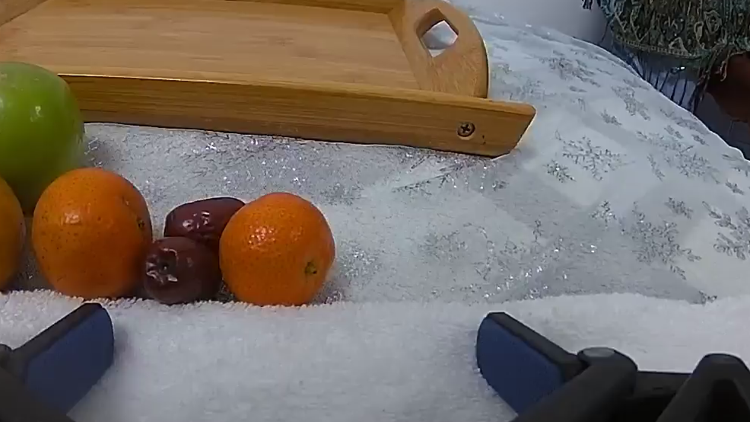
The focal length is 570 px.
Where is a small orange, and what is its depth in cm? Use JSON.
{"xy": [278, 247], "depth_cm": 16.0}
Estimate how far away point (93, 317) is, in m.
0.12
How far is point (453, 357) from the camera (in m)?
0.14
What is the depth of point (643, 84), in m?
0.46
